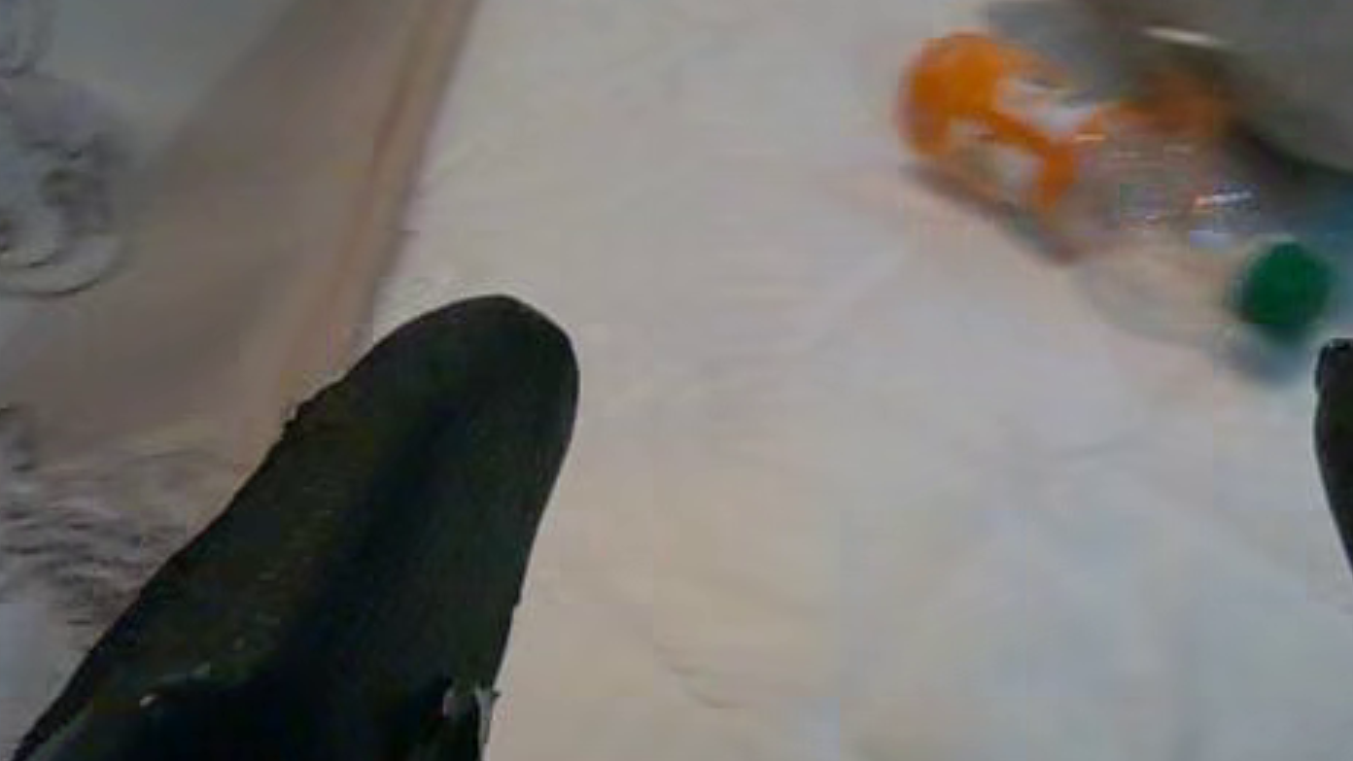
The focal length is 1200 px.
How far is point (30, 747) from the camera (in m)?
0.057
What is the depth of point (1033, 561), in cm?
34.5
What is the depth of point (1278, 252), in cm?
35.5
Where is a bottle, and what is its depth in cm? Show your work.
Position in the image: (1135, 188)
Edges: (1065, 252), (1204, 83)
Size in the image = √((1204 − 1065)² + (252 − 83)²) = 219 px
Physical size ≈ 7.5 cm
Depth = focal length × physical size ÷ size in the image = 1200 × 7.5 ÷ 219 = 41.1 cm
